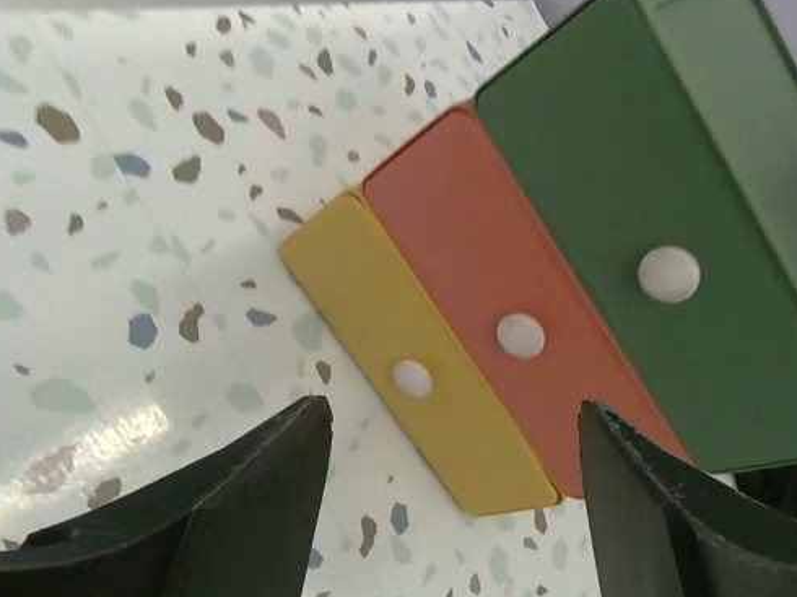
- What's the depth of the yellow drawer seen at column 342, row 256 in this frame?
A: 12.2 inches
B: 25.2 inches
- A
- Would the gripper have to move left or right to meet the white knob seen at column 667, row 272?
A: left
B: right
- B
- hand lined up w/ the yellow drawer to within 2 inches?
A: Yes
B: No
- B
- 7 inches forward along the gripper axis — would that still leave it short of the white knob seen at column 667, row 272?
A: Yes
B: No
- B
